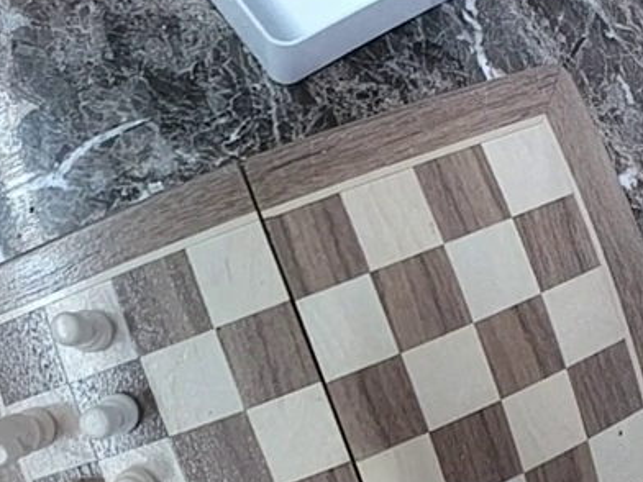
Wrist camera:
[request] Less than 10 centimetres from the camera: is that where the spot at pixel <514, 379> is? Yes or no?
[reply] no
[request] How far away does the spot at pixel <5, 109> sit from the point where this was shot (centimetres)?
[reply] approx. 22.9 centimetres
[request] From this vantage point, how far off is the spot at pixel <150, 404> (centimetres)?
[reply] approx. 18.7 centimetres
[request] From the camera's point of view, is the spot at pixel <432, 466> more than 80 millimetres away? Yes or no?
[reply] yes
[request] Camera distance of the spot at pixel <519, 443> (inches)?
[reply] approx. 7.6 inches
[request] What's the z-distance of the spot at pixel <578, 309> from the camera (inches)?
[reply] approx. 7.9 inches
